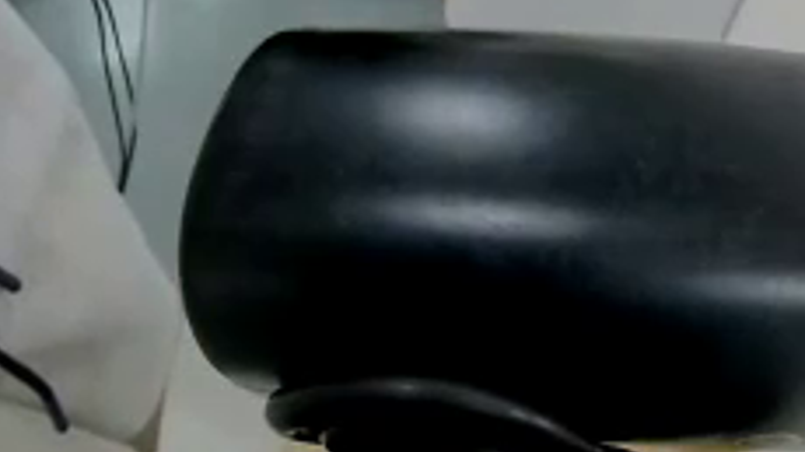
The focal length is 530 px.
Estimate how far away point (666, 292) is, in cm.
7.4
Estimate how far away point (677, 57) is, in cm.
8.7
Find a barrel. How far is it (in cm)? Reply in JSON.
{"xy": [561, 236], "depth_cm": 7.6}
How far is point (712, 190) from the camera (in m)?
0.075
